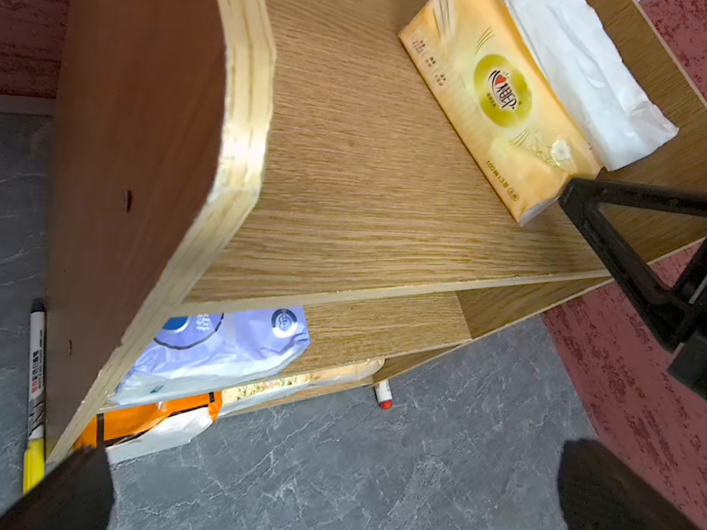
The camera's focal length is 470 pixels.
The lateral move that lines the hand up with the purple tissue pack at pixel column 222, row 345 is two inches left.
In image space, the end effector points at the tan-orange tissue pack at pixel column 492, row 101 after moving up.
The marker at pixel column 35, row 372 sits fifteen inches from the gripper's fingertips.
